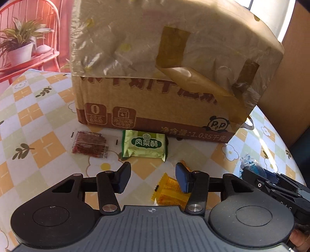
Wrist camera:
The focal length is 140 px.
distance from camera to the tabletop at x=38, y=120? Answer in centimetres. 21.9
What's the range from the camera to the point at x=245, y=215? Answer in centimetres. 4.7
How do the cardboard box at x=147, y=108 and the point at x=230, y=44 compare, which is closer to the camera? point at x=230, y=44
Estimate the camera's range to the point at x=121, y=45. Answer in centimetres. 14.0
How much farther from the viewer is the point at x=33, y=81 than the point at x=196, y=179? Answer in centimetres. 20.5
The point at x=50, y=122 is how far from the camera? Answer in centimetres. 22.3
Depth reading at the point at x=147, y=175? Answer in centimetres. 20.4
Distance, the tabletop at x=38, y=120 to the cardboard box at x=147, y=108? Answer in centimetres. 21.5
